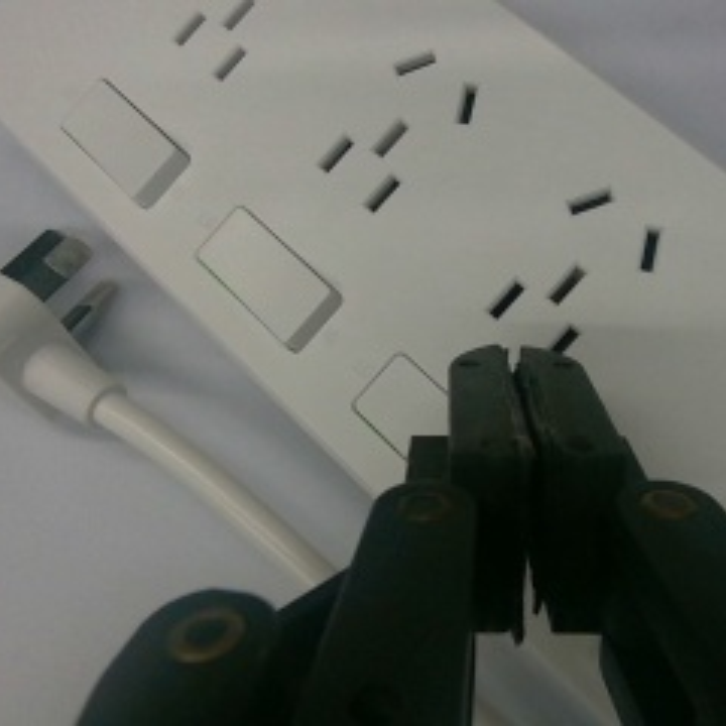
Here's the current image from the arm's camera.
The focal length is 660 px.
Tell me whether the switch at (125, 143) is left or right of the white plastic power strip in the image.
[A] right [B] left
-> [B] left
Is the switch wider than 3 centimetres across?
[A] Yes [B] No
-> [B] No
